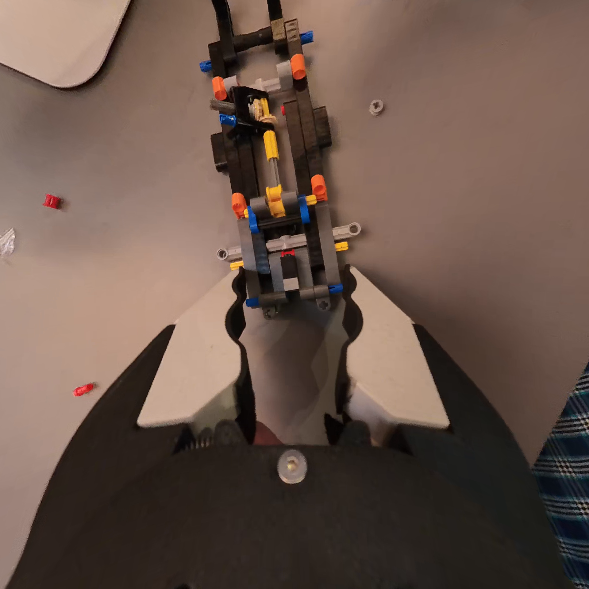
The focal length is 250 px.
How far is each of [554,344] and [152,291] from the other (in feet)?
0.81

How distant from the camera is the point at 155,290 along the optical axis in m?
0.16

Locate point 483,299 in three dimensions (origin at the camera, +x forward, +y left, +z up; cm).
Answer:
(14.6, -11.1, -0.3)

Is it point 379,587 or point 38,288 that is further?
point 38,288

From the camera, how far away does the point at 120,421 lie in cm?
6.1

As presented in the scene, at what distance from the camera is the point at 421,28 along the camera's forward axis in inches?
5.91

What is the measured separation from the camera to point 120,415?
0.06 metres

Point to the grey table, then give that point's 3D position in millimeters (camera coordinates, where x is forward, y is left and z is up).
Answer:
(446, 191), at (148, -91, 62)

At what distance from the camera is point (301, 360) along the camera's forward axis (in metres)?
0.15

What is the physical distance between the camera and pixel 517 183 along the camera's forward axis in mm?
145

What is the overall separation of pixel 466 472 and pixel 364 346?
0.125ft

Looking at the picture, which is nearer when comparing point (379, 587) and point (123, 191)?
point (379, 587)

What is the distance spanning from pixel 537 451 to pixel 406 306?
0.359 feet

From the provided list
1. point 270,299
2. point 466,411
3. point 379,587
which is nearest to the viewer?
point 379,587

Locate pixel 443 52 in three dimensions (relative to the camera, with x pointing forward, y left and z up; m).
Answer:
(0.149, -0.089, 0.146)

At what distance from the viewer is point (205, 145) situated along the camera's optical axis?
0.16 metres

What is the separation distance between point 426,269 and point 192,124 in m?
0.18

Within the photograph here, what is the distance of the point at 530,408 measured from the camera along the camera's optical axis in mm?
142
